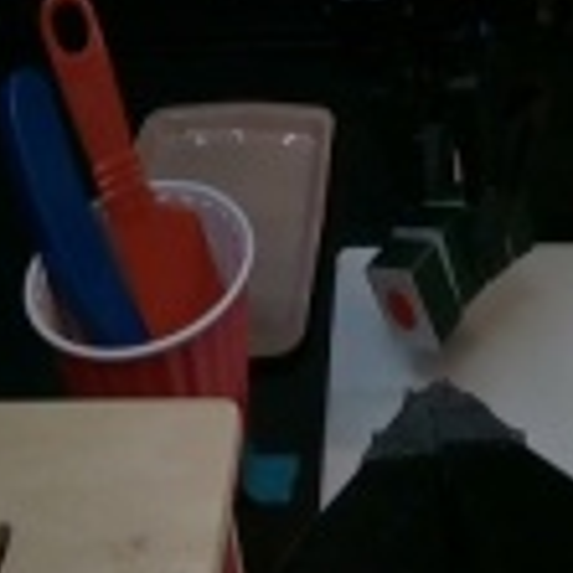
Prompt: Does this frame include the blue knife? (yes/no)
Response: Yes

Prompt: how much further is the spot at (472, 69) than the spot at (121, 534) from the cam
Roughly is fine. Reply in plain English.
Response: 9 centimeters behind.

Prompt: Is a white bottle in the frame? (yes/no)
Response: No

